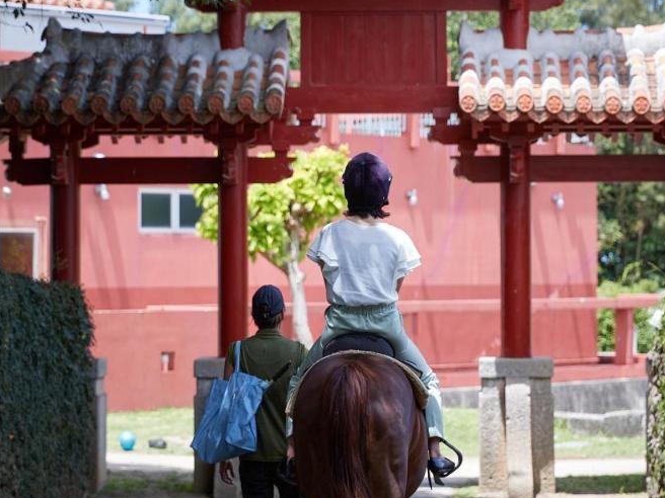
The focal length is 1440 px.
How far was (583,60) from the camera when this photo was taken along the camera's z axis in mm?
15146

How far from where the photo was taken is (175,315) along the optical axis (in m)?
27.4

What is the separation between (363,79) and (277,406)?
763 centimetres

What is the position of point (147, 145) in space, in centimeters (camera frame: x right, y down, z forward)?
(-361, -203, 2808)

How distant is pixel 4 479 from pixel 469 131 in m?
6.48

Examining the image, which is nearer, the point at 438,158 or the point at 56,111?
the point at 56,111

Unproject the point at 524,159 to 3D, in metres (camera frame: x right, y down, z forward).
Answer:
(2.02, -0.94, 15.05)

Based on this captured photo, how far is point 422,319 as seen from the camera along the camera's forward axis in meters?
28.2

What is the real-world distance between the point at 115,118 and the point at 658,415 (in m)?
6.27

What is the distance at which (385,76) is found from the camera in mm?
15092

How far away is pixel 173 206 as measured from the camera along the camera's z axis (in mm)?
28046

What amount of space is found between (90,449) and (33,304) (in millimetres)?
2640

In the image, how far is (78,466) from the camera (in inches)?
523

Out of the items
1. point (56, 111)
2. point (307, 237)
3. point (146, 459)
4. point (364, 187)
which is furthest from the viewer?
point (307, 237)

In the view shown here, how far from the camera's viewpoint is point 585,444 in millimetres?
22218

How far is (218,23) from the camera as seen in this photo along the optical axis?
15.1 meters

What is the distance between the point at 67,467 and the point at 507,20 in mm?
6522

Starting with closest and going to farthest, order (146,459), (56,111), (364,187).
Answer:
1. (364,187)
2. (56,111)
3. (146,459)

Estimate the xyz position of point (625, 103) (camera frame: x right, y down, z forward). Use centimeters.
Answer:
(293, -145, 1424)

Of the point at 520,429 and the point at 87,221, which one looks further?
the point at 87,221

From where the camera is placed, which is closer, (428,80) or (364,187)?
(364,187)

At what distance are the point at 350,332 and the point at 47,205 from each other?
2084cm

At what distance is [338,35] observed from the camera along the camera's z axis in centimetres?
1513
